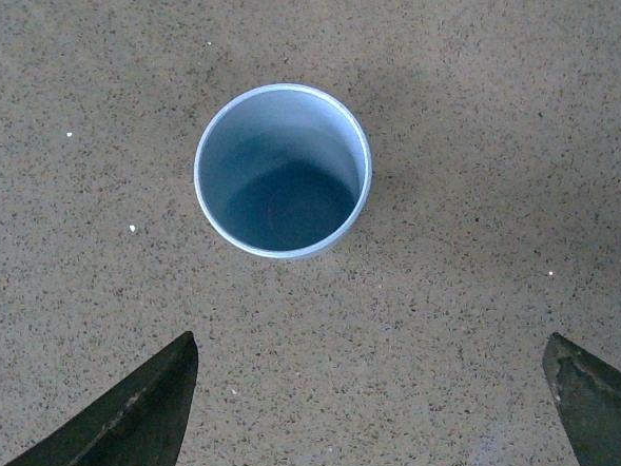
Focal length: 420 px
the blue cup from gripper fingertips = 7 inches
